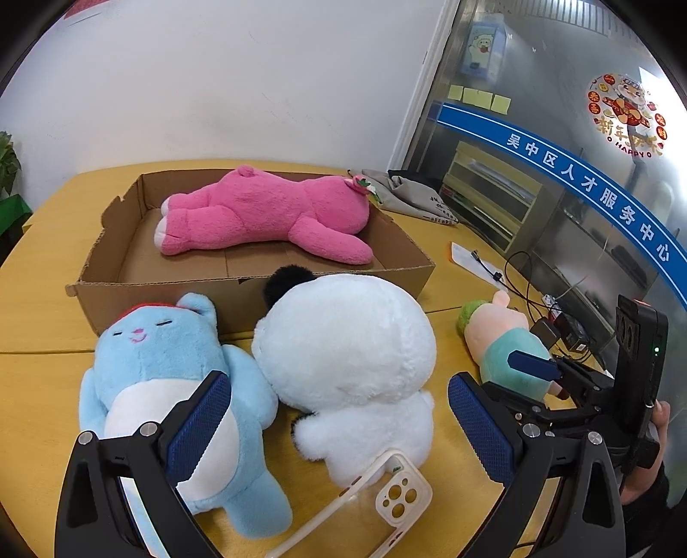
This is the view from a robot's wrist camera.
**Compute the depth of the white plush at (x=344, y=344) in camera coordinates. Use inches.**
~6.5 inches

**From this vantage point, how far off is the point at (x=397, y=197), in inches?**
~29.8 inches

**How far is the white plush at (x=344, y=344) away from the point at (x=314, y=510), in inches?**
~5.5 inches

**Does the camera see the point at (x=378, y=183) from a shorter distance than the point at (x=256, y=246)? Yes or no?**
no

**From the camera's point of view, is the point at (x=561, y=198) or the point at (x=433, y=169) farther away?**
the point at (x=433, y=169)

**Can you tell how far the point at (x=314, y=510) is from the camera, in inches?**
~6.1 inches

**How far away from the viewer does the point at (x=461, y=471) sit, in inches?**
~8.2 inches

